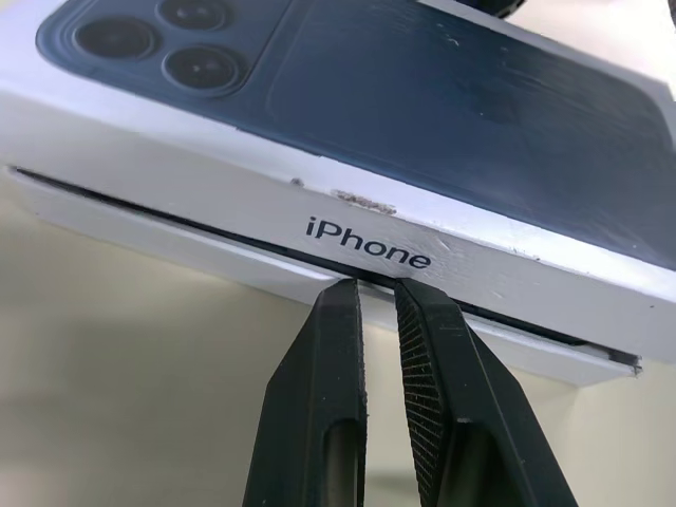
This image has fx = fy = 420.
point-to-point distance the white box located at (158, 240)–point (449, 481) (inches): 3
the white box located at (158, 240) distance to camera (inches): 4
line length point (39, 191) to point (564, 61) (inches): 6
